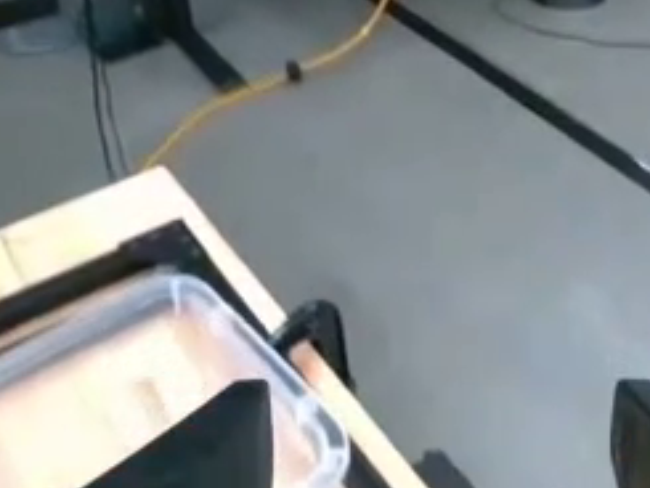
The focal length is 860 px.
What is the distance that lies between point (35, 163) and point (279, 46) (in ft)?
2.73

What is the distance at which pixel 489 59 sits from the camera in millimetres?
2573

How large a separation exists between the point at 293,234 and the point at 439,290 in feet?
1.26

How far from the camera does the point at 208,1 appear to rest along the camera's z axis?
2953mm

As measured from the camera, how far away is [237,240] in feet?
6.72

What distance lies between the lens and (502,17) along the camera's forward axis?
108.52 inches

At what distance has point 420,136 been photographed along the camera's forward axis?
230.8 centimetres

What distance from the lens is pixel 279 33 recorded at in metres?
2.77

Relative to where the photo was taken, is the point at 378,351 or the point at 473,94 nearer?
the point at 378,351

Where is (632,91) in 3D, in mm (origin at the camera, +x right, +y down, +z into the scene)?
(875, -432, 2409)

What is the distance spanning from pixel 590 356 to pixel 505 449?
11.55 inches

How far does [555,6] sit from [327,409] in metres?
2.46

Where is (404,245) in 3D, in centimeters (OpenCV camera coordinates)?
(18.7, 0.4, 199.4)

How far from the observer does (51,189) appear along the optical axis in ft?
7.29

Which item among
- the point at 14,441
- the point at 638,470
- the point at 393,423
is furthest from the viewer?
the point at 393,423

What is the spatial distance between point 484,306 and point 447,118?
709 millimetres

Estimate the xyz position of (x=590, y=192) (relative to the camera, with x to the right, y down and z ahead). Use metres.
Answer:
(0.656, -0.127, 2.097)

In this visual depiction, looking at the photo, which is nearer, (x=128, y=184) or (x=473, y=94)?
(x=128, y=184)

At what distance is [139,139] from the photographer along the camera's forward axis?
7.760 ft

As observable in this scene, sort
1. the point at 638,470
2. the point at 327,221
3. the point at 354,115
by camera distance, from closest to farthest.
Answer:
the point at 638,470, the point at 327,221, the point at 354,115

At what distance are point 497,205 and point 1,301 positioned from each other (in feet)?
4.98

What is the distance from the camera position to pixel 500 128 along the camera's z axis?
2.31 meters
